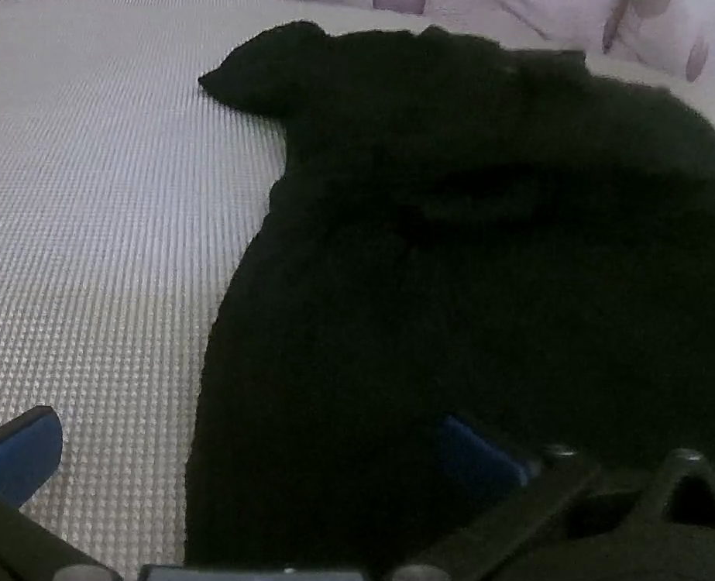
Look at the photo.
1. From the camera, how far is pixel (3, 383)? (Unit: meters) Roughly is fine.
approx. 0.17 meters
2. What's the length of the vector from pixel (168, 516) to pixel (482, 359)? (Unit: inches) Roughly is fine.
approx. 5 inches
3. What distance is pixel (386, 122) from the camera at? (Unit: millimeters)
approx. 344 millimeters
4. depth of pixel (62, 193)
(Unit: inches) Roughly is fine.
approx. 10 inches
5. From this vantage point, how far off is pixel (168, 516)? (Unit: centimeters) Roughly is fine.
approx. 16 centimeters
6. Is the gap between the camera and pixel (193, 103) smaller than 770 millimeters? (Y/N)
Y
